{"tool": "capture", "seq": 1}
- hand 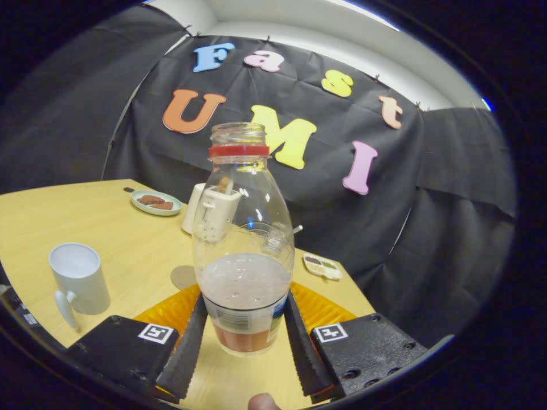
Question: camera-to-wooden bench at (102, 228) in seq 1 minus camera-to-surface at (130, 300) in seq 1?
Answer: 12.8 cm.

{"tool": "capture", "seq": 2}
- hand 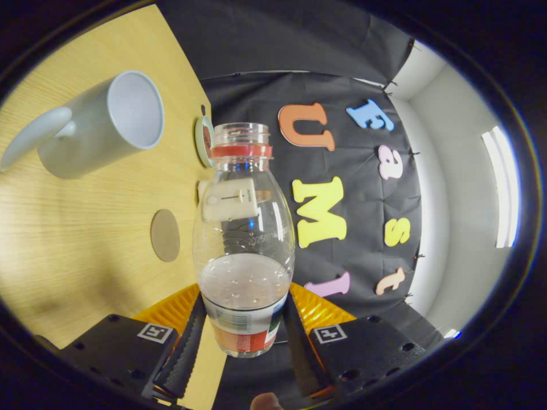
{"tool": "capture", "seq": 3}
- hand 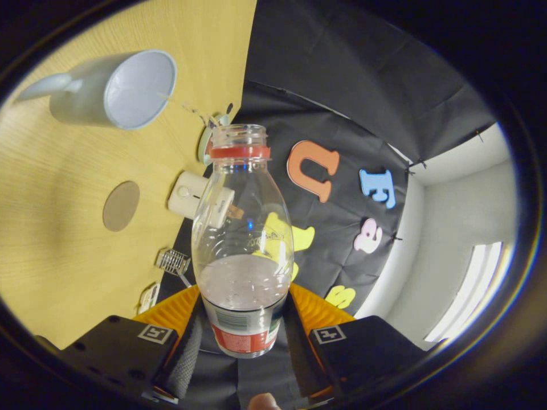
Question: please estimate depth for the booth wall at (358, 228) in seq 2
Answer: 97.5 cm.

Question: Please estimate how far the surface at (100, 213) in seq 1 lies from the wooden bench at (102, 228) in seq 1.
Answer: 9.9 cm.

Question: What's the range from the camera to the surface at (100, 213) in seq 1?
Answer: 35.9 cm.

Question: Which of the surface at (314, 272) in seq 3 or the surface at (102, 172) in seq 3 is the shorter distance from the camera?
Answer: The surface at (102, 172) in seq 3.

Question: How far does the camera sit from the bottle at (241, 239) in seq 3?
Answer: 8.6 cm.

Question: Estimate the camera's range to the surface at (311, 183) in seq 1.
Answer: 85.2 cm.

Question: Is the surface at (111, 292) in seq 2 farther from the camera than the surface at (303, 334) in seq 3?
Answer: Yes.

